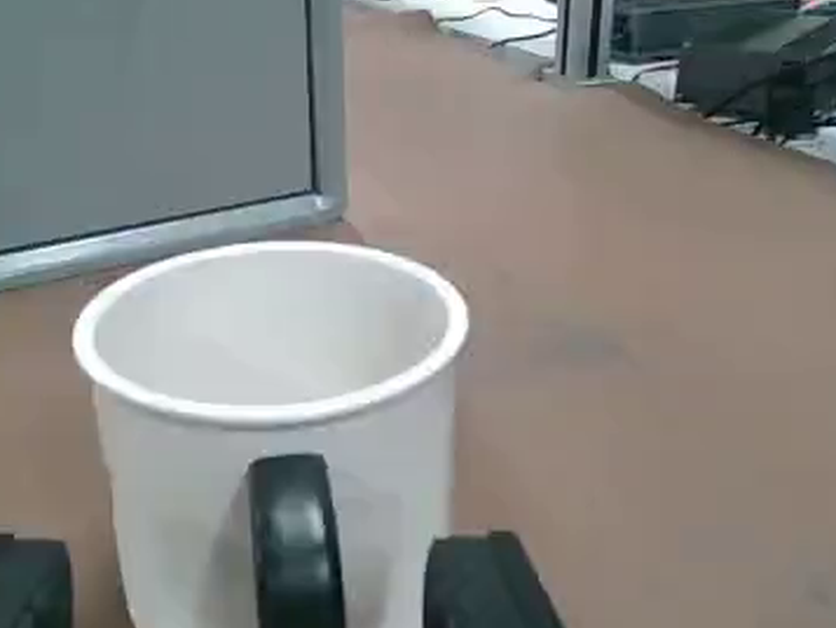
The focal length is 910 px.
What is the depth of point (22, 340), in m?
0.404
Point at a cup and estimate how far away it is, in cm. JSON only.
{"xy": [275, 378], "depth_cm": 26.7}
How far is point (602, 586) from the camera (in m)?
0.250
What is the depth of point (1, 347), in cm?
39.9
